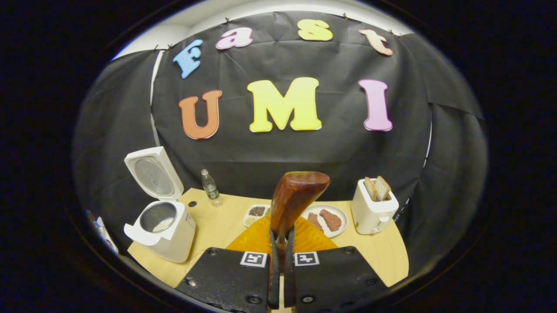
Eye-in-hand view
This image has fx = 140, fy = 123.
the wooden spoon at (296, 198) camera distance - 8.5 cm
far object the round white plate at (326, 219) vs the white toaster at (374, 211) - the round white plate
d(the wooden spoon at (296, 198), the white toaster at (374, 211)) - 42.4 cm
farther object (the spot at (230, 227) | the spot at (263, 71)) - the spot at (263, 71)
the spot at (348, 128) to the round white plate at (326, 219) straight line - 48.9 cm
the spot at (278, 65) depth estimate - 58.0 cm
range the spot at (359, 90) to the spot at (278, 65) - 44.1 cm
